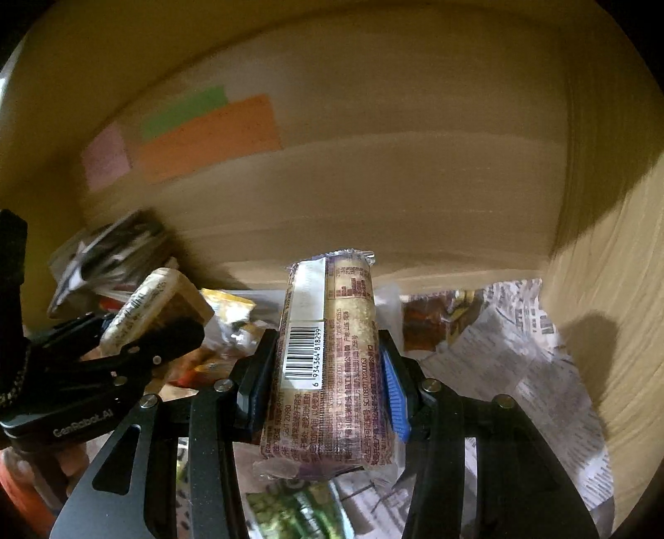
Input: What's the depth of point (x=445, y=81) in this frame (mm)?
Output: About 163 mm from the camera.
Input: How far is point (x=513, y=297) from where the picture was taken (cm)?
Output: That's 26.0 cm.
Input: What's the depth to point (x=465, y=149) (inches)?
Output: Estimated at 7.8 in.
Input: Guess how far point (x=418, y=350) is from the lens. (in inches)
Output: It's 10.0 in away.
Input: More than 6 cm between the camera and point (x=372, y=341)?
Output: Yes.
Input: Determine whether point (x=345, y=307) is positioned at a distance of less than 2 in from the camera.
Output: No.
